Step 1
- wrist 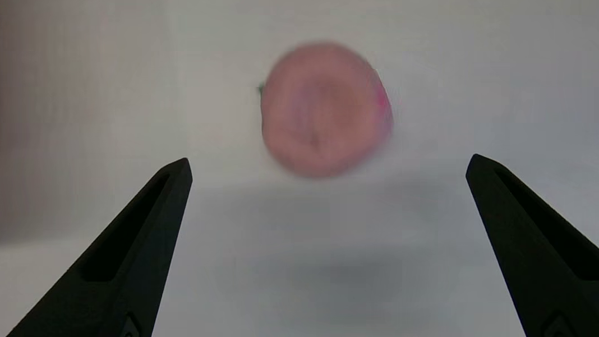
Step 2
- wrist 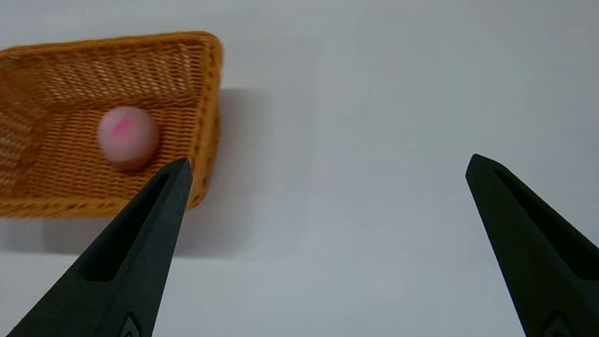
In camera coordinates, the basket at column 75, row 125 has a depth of forty-four centimetres.
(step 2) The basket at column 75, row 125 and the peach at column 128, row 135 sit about thirteen centimetres from each other.
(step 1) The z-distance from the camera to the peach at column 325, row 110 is seventeen centimetres.
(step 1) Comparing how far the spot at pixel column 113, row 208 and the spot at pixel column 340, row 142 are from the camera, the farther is the spot at pixel column 113, row 208.
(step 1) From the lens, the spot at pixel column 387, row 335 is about twenty-one centimetres away.
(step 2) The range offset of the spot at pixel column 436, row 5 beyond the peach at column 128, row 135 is seven centimetres.
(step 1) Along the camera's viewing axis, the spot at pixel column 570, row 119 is twenty-one centimetres out.
